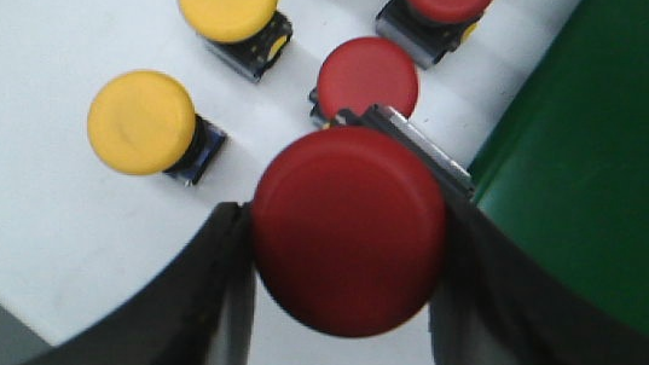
Query: In terms of the image's left and right, which way does the red button at <348, 207> go to reach the yellow button at <142, 113>?
Result: left
Query: Looking from the red button at <348, 207> in the image, is the yellow button at <142, 113> up or down?
Result: up
Query: Look at the red button at <348, 207>. Is the yellow button at <142, 113> farther from the camera than that, or closer?
Result: farther
Query: From this view, does the yellow button at <142, 113> appear wider than 9 cm?
Result: no
